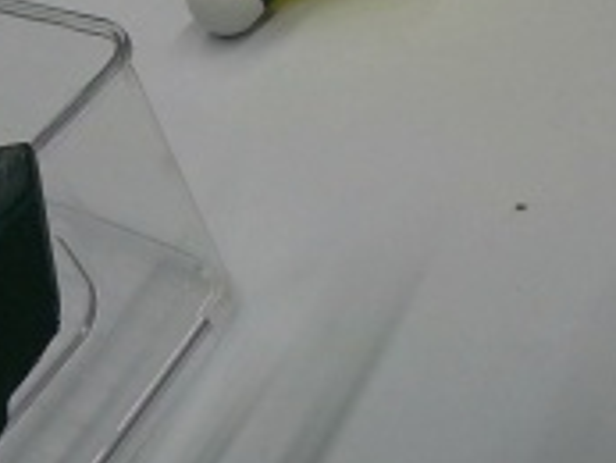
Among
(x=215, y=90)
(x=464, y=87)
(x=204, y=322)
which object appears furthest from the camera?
(x=215, y=90)

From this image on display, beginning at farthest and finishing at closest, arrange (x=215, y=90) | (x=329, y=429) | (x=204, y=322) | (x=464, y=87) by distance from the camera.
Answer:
1. (x=215, y=90)
2. (x=464, y=87)
3. (x=204, y=322)
4. (x=329, y=429)

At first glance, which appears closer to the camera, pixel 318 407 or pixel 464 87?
pixel 318 407

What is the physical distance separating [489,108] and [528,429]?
0.327 ft

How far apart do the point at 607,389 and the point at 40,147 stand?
11.9 cm

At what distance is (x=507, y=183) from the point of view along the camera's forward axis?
0.200 m

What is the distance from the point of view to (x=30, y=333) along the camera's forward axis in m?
0.089

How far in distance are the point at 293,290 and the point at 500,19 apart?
12.0 cm

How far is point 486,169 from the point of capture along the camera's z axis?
20.5 cm

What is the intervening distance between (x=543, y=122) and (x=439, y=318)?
0.071m

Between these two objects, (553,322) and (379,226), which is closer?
(553,322)

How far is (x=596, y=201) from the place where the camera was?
0.190m

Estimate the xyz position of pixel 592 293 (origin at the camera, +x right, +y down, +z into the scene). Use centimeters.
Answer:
(6.5, 1.4, 17.3)

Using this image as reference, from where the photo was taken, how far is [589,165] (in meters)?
0.198

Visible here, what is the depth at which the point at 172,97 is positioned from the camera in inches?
10.00

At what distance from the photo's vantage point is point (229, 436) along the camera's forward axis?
0.170 meters

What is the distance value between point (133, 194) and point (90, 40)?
3.0 centimetres

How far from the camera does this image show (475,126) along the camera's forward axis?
217 mm

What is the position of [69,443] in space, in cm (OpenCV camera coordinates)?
(-5.3, 4.7, 17.7)

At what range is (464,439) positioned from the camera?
0.157 m

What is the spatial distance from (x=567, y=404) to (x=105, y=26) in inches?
4.62

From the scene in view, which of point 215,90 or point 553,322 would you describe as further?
point 215,90

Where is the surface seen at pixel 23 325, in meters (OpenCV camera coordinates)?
(-0.031, 0.010, 0.087)
